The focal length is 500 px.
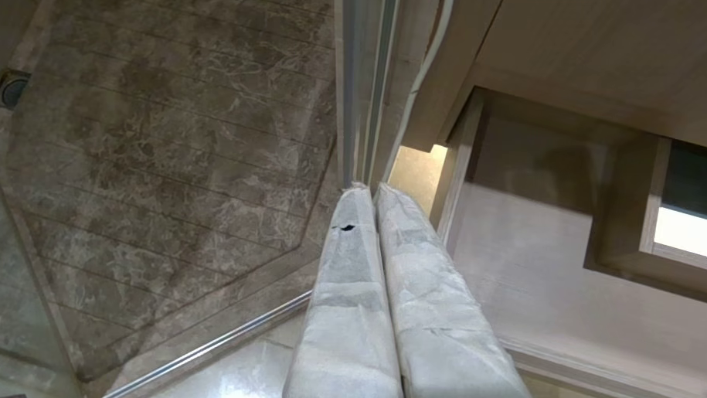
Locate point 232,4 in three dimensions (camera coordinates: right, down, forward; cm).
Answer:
(-28.7, -45.7, 118.3)

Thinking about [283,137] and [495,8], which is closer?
[495,8]

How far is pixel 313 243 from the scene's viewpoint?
1.031m

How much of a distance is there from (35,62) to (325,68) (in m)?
0.655

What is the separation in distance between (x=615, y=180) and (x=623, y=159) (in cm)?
3.4

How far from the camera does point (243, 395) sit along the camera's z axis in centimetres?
94.3

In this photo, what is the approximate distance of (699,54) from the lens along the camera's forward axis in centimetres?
51.8

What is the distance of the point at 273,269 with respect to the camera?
100.3cm

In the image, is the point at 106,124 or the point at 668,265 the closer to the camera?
the point at 668,265

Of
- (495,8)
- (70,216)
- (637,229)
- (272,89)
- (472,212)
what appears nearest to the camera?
(495,8)

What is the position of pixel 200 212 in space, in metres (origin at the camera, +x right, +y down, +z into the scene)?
(-0.322, 0.028, 1.026)

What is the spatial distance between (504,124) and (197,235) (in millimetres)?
628

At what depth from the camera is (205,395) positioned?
0.937 m

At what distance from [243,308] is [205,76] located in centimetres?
53.0

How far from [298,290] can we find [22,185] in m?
0.627

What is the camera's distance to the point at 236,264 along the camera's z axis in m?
0.999

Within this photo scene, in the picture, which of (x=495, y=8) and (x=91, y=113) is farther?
(x=91, y=113)

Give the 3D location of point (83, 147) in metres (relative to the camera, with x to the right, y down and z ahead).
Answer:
(-0.585, -0.110, 1.049)

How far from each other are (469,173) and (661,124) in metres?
0.270

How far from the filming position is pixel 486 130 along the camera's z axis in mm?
844

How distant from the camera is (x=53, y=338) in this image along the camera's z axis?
87.8 centimetres

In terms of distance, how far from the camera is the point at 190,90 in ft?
3.636

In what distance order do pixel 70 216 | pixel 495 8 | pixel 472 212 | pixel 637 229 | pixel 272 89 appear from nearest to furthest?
1. pixel 495 8
2. pixel 637 229
3. pixel 472 212
4. pixel 70 216
5. pixel 272 89
